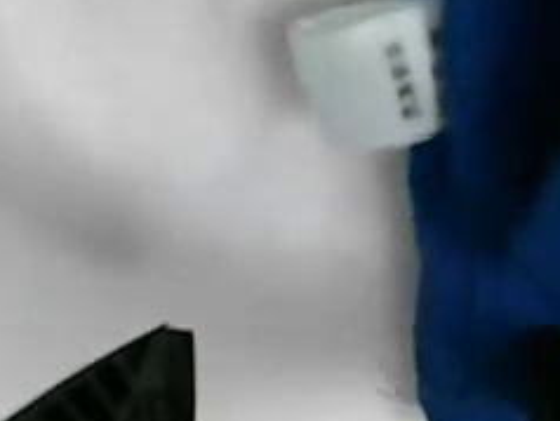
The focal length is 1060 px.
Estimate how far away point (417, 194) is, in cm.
13.6
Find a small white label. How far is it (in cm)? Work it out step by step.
Position in the image: (372, 69)
Edges: (364, 1), (367, 150)
Size in the image = sqrt((367 - 364)^2 + (150 - 1)^2) = 149 px
Physical size ≈ 1.9 cm
Distance from the camera = focal length * physical size / size in the image = 1060 * 1.9 / 149 = 13.5 cm
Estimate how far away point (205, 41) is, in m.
0.129
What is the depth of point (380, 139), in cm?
13.0
